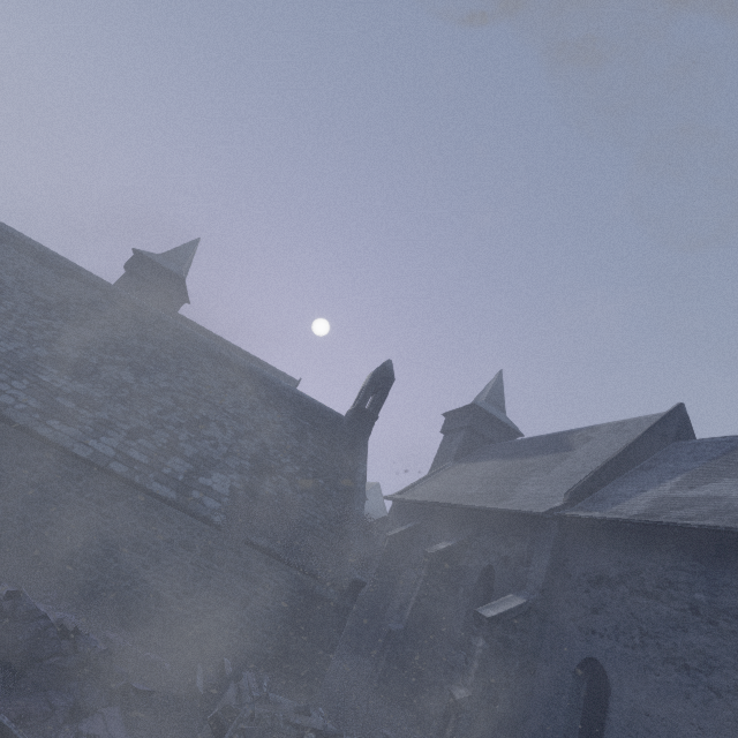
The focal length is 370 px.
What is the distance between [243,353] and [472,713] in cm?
2742

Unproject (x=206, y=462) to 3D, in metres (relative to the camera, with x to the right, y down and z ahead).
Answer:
(-5.17, 3.00, 11.77)

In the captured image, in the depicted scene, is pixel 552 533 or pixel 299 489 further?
pixel 299 489

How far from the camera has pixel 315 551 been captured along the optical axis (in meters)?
10.8

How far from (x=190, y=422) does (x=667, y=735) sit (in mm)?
13914

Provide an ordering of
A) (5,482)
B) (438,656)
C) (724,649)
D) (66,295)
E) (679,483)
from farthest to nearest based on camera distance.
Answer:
1. (66,295)
2. (438,656)
3. (679,483)
4. (5,482)
5. (724,649)

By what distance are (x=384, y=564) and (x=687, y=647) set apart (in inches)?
481

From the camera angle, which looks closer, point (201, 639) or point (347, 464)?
point (201, 639)

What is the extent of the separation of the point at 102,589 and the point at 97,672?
3.94m

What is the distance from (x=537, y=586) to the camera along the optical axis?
10266mm

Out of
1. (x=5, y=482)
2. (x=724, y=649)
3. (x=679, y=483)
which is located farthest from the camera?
(x=679, y=483)

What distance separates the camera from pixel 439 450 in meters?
27.3

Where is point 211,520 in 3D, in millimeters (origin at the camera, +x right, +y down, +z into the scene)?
(-4342, 4183, 10180)

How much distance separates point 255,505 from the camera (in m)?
11.0

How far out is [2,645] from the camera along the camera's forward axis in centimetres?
554

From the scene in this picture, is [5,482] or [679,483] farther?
[679,483]

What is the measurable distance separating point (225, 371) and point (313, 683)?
38.7ft

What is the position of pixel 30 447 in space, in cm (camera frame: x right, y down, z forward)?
(-879, 205, 959)

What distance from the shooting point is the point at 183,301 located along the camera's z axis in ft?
107

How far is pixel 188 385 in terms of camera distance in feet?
47.1

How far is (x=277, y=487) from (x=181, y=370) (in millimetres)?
6419

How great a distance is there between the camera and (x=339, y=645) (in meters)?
15.0

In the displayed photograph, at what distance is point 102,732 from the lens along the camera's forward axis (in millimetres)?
5207
